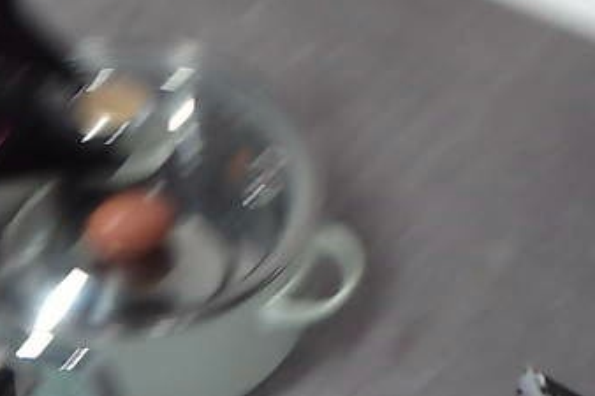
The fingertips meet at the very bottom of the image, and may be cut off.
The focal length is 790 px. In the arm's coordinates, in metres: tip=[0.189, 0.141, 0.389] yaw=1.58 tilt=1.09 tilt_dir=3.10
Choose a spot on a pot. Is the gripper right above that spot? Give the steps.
Pot: pixel (173, 365)
Where the gripper would land: below the image
Error right in the image ≈ -0.026 m
Error up in the image ≈ 0.170 m
Image right, in the arm's axes = (cos(yaw), sin(yaw)) = (cos(1.58), sin(1.58)) = (-0.009, 1.000)
Image up, in the arm's axes = (-sin(yaw), cos(yaw)) = (-1.000, -0.009)
Move = error right × image right + error up × image up = -0.026 × (-0.009, 1.000) + 0.170 × (-1.000, -0.009) = (-0.170, -0.028) m
Goal = tip + move = (0.189, 0.141) + (-0.170, -0.028) = (0.019, 0.113) m
Distance to move = √((-0.170)² + (-0.028)²) = 0.172 m
Lined up (within 0.02 m)? 0.172 ≥ 0.02, so no
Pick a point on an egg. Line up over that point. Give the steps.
Egg: pixel (127, 227)
Where the gripper would land: below the image
Error right in the image ≈ -0.065 m
Error up in the image ≈ 0.282 m
Image right, in the arm's axes = (cos(yaw), sin(yaw)) = (cos(1.58), sin(1.58)) = (-0.009, 1.000)
Image up, in the arm's axes = (-sin(yaw), cos(yaw)) = (-1.000, -0.009)
Move = error right × image right + error up × image up = -0.065 × (-0.009, 1.000) + 0.282 × (-1.000, -0.009) = (-0.281, -0.068) m
Goal = tip + move = (0.189, 0.141) + (-0.281, -0.068) = (-0.092, 0.073) m
Distance to move = √((-0.281)² + (-0.068)²) = 0.289 m
Already lined up (within 0.02 m)? 0.289 ≥ 0.02, so no
